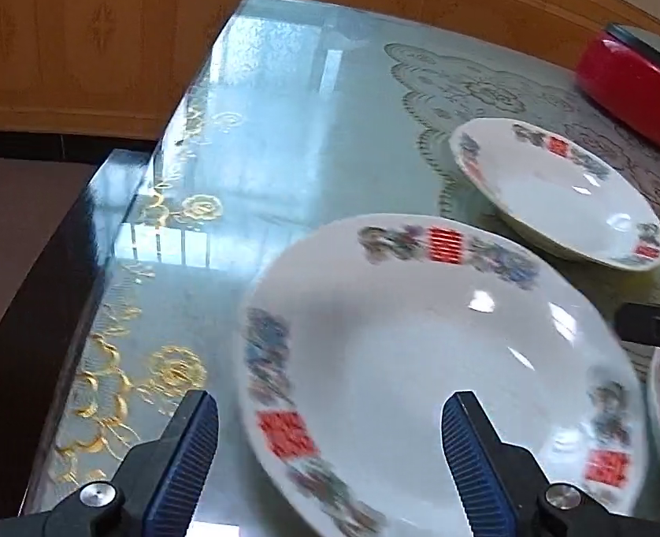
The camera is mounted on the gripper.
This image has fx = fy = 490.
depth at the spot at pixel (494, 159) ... 39.0 centimeters
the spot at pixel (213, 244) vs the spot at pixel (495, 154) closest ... the spot at pixel (213, 244)
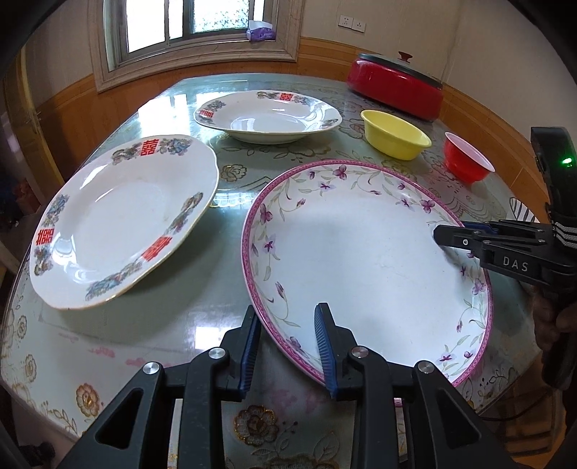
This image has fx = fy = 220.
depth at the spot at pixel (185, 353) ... 11.6 centimeters
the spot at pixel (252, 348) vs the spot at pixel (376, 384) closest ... the spot at pixel (376, 384)
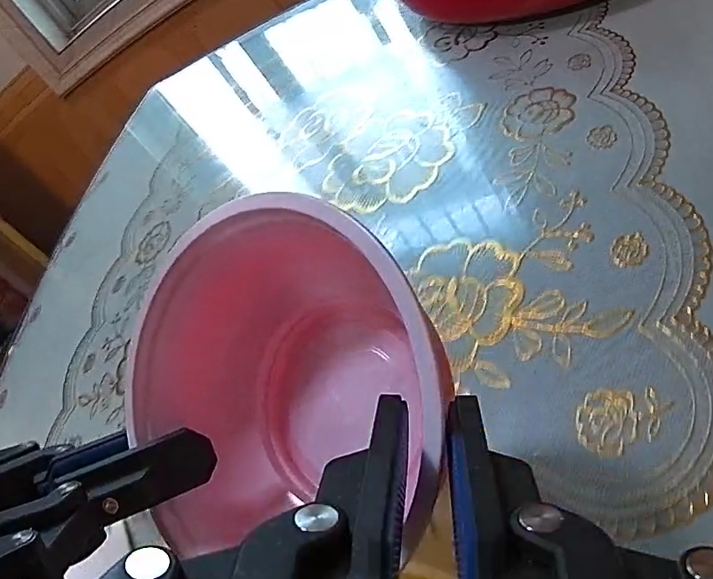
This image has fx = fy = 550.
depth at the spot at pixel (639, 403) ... 21.7 centimeters
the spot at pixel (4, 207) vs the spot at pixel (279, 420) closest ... the spot at pixel (279, 420)
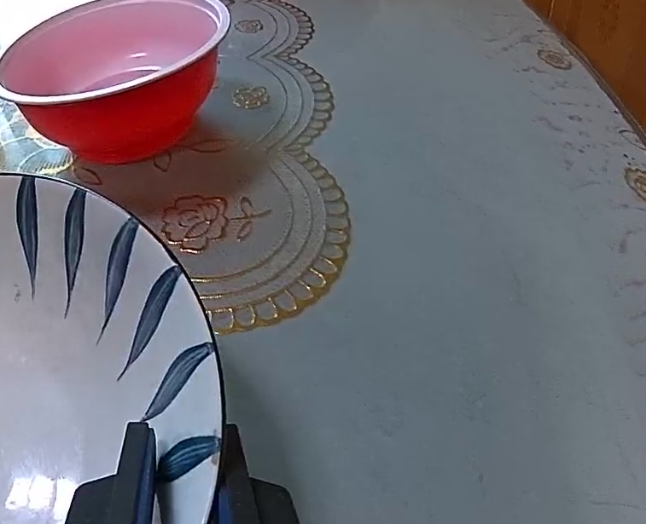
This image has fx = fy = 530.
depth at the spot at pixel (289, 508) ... 8.8 centimeters
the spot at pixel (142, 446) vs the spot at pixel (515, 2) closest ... the spot at pixel (142, 446)
